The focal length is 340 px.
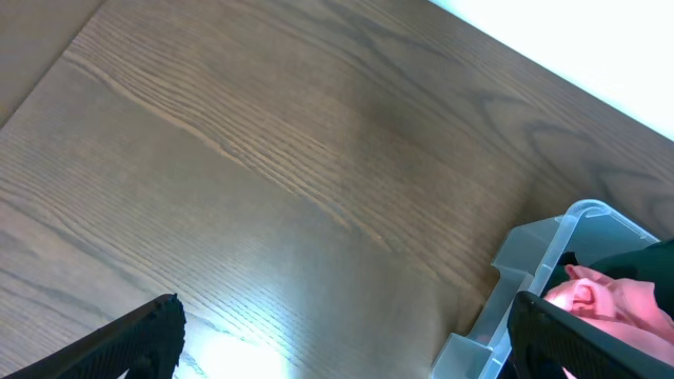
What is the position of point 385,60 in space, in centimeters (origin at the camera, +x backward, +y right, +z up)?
(-49.1, 7.0, 18.6)

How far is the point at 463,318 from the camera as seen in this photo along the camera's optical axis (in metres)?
0.45

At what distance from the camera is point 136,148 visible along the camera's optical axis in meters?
0.44

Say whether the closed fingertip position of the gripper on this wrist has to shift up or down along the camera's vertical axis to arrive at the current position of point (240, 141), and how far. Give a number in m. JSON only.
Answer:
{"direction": "up", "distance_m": 0.098}

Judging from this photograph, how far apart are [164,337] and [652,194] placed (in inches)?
25.74

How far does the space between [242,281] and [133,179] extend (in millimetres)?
193

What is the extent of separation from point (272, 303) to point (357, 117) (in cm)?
27.2

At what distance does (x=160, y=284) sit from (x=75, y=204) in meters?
0.15

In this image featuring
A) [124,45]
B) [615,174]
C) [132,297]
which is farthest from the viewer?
[615,174]

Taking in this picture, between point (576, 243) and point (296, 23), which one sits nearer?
point (576, 243)

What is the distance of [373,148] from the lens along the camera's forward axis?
47.1 cm

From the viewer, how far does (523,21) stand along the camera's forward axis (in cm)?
45.9

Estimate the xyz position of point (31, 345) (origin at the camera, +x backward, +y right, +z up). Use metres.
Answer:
(-0.404, -0.365, -0.186)

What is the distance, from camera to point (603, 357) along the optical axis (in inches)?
2.42

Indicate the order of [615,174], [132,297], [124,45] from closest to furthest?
[132,297]
[124,45]
[615,174]

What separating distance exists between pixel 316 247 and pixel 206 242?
14.0 cm

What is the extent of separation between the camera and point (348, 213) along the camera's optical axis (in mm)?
456

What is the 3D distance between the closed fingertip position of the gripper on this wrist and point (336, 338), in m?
0.37

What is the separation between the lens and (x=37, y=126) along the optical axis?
43.7cm

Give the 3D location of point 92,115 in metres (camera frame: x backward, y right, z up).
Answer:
(-0.445, -0.323, 0.098)

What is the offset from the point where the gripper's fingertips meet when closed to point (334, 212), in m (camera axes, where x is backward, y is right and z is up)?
(-0.359, -0.003, 0.004)

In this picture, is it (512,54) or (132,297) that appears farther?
(512,54)

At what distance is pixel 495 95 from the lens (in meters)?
0.50

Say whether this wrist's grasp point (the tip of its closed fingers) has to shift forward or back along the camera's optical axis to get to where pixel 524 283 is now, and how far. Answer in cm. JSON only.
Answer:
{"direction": "forward", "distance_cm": 25.3}

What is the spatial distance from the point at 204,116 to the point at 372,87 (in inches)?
9.17

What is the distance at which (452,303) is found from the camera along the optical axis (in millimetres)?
452

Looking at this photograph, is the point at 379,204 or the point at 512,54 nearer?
the point at 379,204
